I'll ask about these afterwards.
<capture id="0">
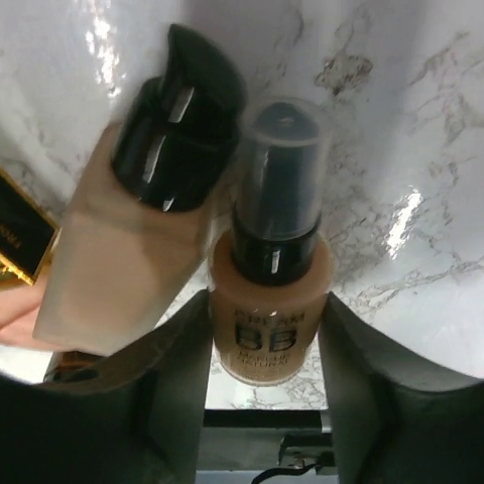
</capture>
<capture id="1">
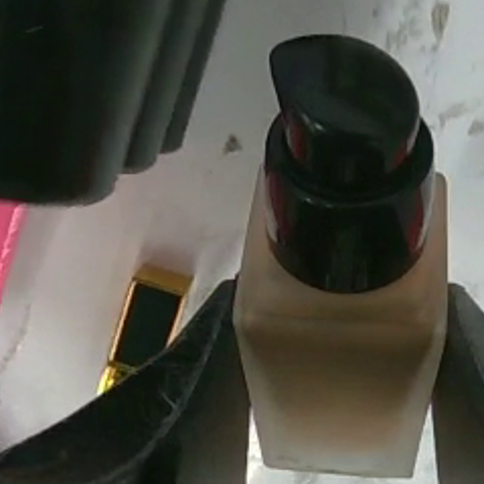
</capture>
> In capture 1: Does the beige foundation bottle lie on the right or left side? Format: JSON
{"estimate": "right"}
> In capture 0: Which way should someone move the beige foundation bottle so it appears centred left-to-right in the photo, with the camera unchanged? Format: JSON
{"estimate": "right"}
